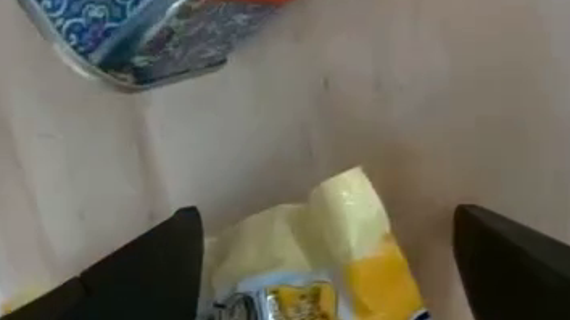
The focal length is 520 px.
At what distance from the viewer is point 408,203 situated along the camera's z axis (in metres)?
0.111

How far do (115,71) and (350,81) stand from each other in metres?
0.050

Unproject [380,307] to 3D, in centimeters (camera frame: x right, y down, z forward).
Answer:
(1.6, 2.4, 8.6)

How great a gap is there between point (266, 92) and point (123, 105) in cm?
3.8

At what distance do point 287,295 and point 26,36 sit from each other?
9.6 centimetres

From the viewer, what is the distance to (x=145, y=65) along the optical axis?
0.078 m

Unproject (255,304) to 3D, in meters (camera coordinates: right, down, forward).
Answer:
(-0.005, 0.025, 0.093)

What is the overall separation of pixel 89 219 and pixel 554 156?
114 mm

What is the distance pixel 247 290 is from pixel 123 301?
30 mm

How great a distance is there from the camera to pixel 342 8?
104 millimetres

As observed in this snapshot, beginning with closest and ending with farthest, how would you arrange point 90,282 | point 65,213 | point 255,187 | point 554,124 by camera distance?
point 90,282 < point 554,124 < point 255,187 < point 65,213

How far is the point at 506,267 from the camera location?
0.303ft

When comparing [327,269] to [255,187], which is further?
[255,187]

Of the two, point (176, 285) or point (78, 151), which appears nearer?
point (176, 285)

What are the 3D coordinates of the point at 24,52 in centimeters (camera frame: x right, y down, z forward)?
(-6.7, -2.8, 13.5)

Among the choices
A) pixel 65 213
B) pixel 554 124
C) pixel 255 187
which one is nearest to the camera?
pixel 554 124

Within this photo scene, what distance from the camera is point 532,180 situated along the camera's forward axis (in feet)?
0.330

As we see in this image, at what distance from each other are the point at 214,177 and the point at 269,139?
0.058 feet

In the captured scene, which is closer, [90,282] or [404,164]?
[90,282]

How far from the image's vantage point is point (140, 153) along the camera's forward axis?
0.429ft

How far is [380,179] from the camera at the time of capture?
0.111 m

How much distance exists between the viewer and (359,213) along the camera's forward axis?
89 mm

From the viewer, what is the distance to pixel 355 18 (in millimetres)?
104
